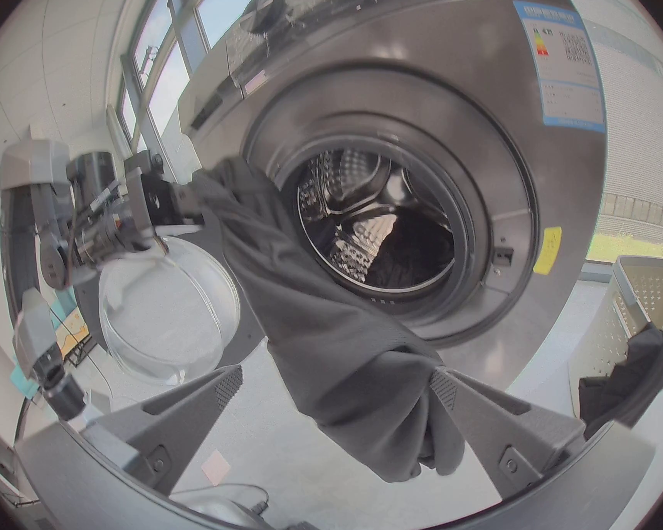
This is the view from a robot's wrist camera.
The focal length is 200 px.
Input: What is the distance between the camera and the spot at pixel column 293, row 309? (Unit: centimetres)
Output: 12.9 centimetres
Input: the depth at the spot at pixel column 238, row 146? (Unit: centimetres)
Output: 27.0 centimetres
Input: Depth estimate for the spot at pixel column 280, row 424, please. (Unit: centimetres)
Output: 50.5 centimetres
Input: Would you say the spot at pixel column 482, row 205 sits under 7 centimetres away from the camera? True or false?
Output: False
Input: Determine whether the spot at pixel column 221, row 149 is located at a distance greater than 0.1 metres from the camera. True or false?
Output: True
